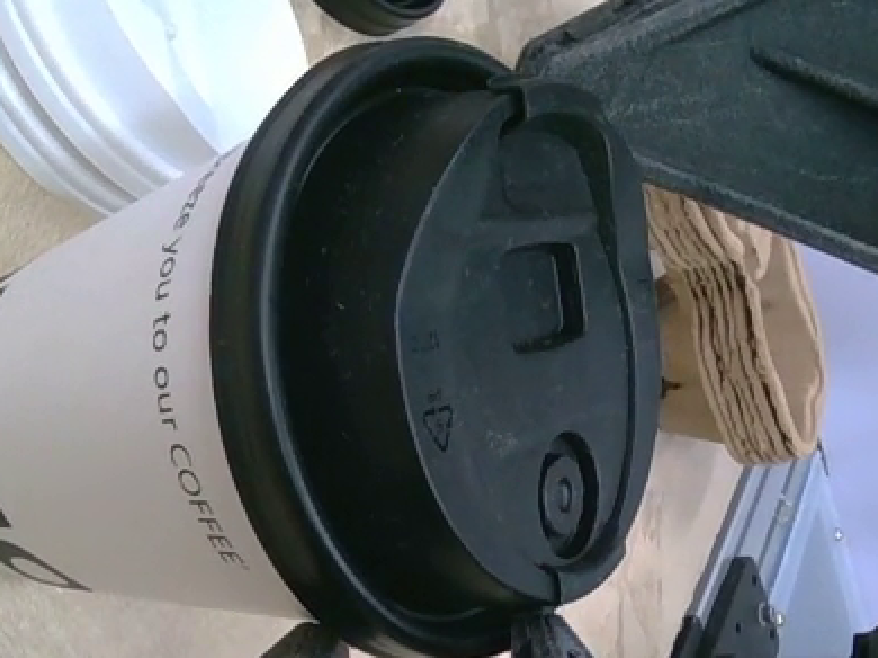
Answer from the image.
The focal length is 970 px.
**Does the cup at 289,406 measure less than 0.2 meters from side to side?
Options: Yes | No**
Yes

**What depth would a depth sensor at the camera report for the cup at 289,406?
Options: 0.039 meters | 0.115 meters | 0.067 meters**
0.115 meters

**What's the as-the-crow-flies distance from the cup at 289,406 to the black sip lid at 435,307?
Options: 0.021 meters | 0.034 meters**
0.021 meters

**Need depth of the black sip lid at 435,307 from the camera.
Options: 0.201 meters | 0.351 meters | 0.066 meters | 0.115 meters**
0.115 meters

